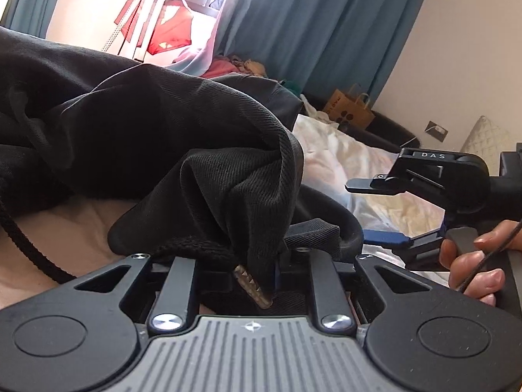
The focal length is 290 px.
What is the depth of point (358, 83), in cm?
206.8
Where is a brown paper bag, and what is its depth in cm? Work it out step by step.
Location: (351, 110)
Edges: (332, 95), (372, 121)
Size in pixels = √((372 − 332)² + (121 − 95)²) = 48 px
True size ≈ 32.3 cm
Depth = focal length × true size / size in pixels = 290 × 32.3 / 48 = 195.1 cm
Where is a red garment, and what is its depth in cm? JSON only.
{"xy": [168, 30], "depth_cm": 126.3}
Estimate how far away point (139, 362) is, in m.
0.046
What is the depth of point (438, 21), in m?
1.664
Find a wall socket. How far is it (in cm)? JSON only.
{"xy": [437, 130], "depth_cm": 163.9}
